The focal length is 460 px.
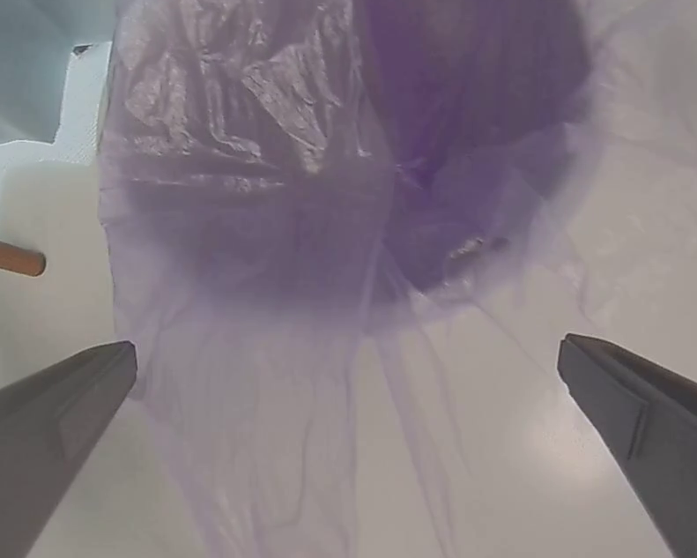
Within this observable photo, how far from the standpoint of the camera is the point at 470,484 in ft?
1.153

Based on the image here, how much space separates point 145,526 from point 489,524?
29.0 cm

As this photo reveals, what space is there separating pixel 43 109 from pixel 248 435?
411 mm

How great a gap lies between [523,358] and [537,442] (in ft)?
0.214

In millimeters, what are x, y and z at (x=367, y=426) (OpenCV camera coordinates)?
(15, 118, 376)

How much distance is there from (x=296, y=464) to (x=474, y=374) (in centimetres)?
15.8

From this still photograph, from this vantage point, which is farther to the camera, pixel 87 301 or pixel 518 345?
pixel 87 301

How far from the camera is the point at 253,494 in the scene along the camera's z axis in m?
0.384

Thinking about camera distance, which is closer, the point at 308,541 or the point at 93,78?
the point at 308,541

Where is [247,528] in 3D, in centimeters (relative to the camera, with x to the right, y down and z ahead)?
(-8.1, 21.4, 37.9)

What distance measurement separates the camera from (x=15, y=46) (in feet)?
1.241

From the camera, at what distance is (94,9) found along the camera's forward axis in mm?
396

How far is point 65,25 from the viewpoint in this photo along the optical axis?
428 mm

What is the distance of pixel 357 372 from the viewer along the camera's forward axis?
1.266ft

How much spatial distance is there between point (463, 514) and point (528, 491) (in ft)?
0.167

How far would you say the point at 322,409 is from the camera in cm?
38.4

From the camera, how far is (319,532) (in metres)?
0.368

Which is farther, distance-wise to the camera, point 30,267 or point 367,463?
point 30,267

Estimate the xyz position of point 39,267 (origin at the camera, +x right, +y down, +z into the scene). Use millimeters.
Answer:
(-344, 7, 462)

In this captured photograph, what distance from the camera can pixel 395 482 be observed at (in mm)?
364

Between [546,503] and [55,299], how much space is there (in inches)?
19.63
